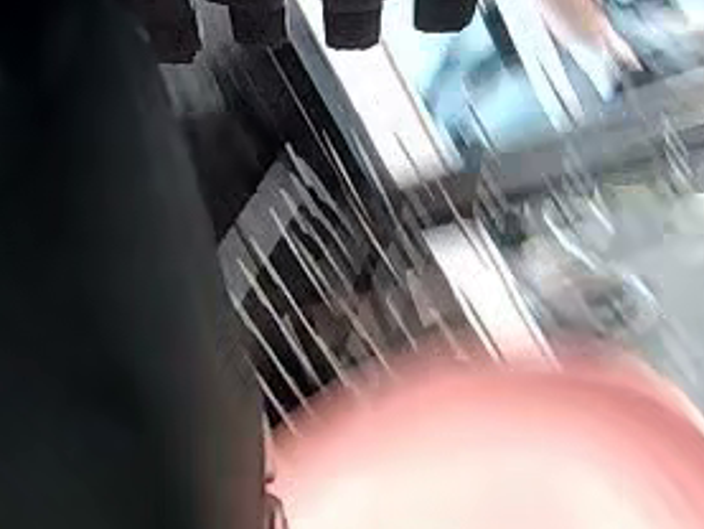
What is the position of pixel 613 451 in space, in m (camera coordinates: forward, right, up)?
(0.279, 0.089, -0.062)

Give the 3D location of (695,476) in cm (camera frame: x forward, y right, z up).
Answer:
(26.1, 10.9, -6.6)

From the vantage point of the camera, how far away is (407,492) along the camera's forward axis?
0.29 m

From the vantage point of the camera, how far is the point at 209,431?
0.07m

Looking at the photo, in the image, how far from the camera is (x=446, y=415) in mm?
309

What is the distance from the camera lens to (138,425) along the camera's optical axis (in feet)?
0.20

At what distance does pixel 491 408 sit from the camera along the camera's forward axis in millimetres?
305

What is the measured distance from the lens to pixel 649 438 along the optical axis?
0.28 meters

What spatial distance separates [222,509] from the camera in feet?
0.24

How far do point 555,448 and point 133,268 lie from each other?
0.833 ft

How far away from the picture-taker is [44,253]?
0.176 feet

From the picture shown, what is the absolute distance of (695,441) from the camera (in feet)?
0.88

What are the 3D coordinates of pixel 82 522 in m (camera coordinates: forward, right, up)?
(0.063, -0.022, -0.020)
